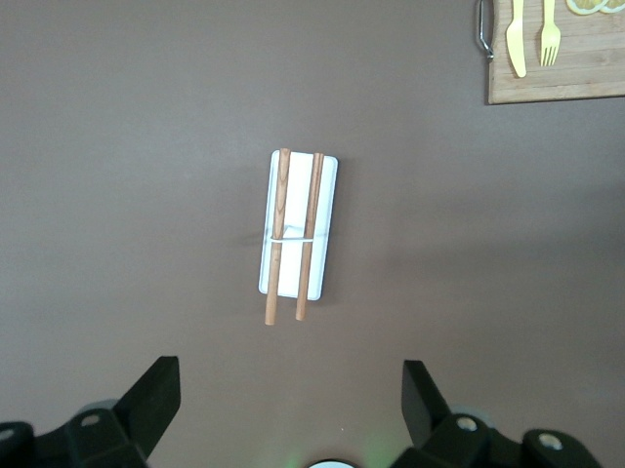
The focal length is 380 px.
[INFO] the white tray at 298,224 depth value: 0.567m
